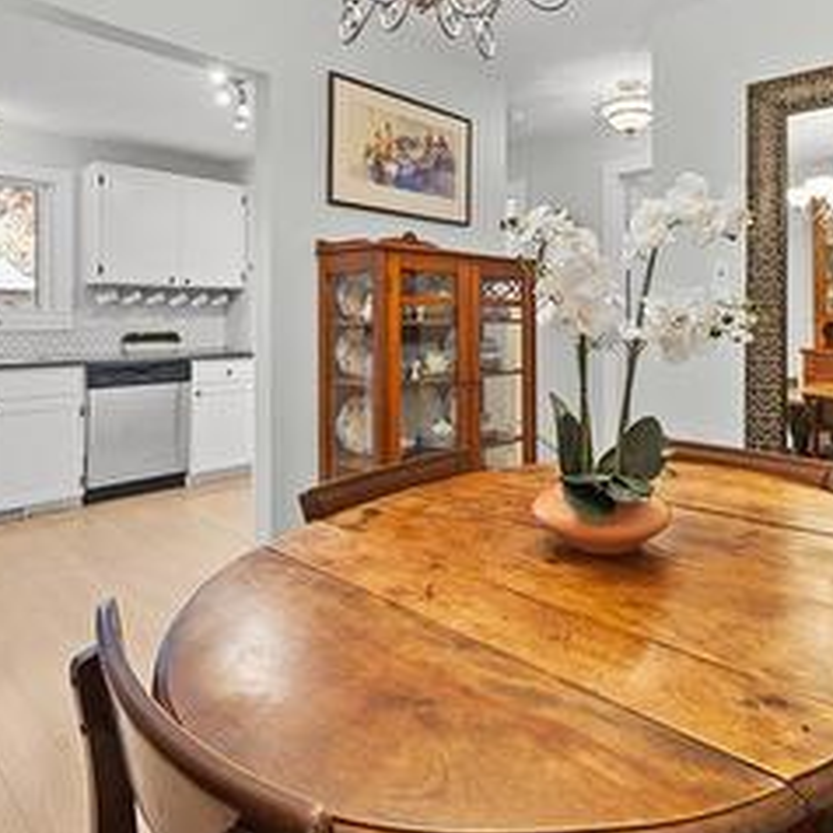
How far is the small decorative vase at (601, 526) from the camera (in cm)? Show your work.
Edges: (530, 506), (669, 526)
Real size ≈ 22.7 cm
Size in pixels = √((669 − 530)² + (526 − 506)²) = 140 px
Focal length ≈ 690 px
Distance = focal length × real size ÷ size in pixels = 690 × 22.7 ÷ 140 = 111.9 cm
